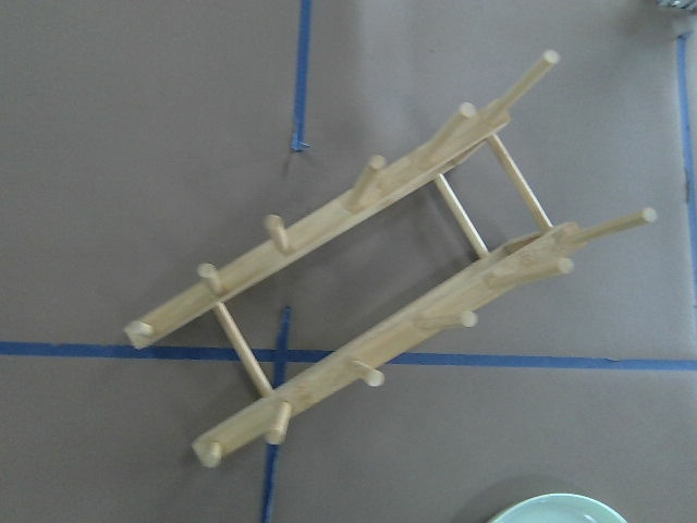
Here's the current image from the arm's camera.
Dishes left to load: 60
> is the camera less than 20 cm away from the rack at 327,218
No
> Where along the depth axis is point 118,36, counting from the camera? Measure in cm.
Looking through the camera, point 118,36 is about 44 cm away.
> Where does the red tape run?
The tape is blue, not red.
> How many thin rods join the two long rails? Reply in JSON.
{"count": 3}
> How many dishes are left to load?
60 dishes
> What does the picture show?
A light wooden rack with pegs lies on a grey surface marked with blue tape, with part of a pale round dish at the bottom edge.
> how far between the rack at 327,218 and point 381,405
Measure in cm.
The distance from the rack at 327,218 to point 381,405 is 16 cm.
